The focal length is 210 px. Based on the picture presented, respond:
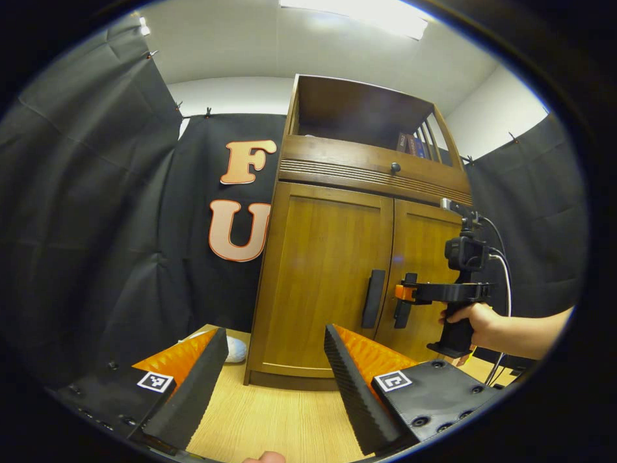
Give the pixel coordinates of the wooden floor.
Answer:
(276, 414)

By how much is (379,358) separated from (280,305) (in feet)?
1.119

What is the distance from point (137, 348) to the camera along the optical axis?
1.668 feet

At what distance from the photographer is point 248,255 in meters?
0.890

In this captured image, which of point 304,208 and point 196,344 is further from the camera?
point 304,208

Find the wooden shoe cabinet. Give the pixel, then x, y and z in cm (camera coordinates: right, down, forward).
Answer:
(315, 271), at (1.6, 9.4, 42.4)

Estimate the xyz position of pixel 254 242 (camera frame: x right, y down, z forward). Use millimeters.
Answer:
(-237, 57, 893)

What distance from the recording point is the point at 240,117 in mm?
1018

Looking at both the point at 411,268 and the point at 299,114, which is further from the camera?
the point at 299,114

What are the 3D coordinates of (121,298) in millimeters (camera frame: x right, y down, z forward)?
(-694, 294, 506)

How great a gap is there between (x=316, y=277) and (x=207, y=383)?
35.4 cm

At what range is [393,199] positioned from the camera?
0.462m

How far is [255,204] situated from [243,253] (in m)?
0.259

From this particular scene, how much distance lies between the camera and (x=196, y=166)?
0.918 meters

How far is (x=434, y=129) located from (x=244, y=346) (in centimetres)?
132.6

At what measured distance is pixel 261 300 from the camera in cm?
39.7

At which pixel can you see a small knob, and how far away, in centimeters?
(395, 168), 45.7 centimeters

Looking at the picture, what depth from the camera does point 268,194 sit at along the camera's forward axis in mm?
921

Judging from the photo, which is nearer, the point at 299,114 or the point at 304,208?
the point at 304,208

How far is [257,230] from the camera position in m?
0.896
